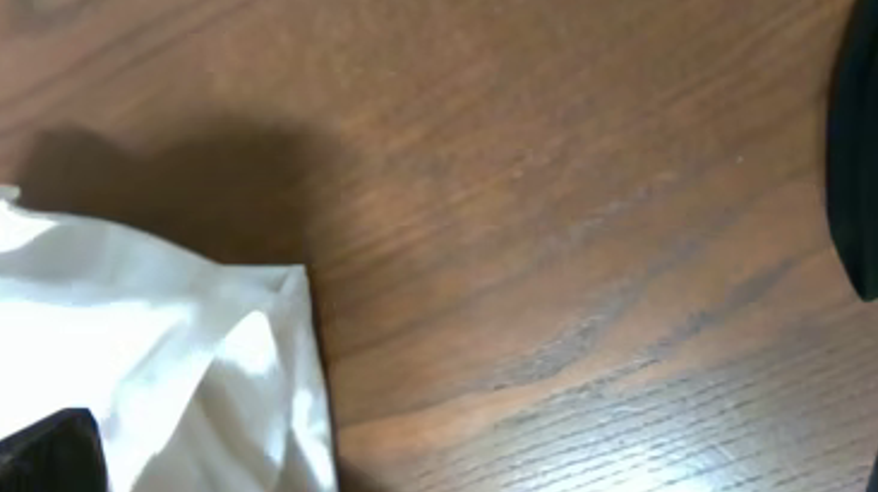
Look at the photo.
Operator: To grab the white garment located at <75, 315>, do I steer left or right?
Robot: Left
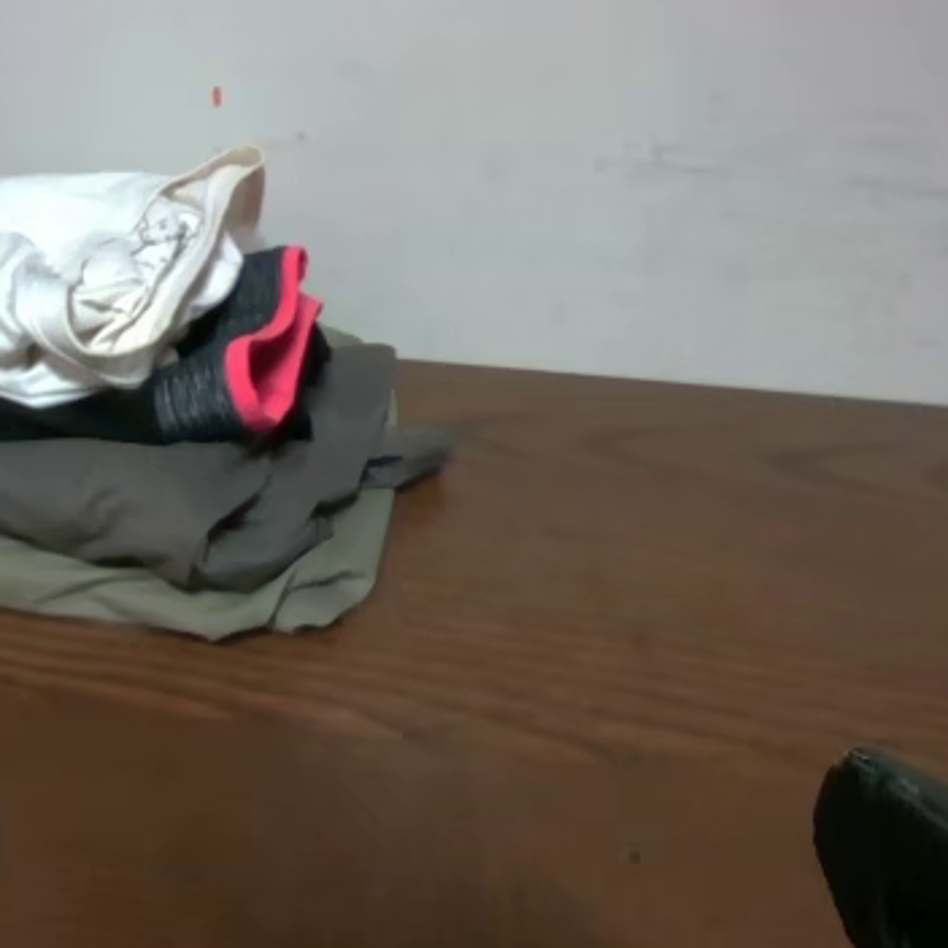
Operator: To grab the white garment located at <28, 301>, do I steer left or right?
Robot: Left
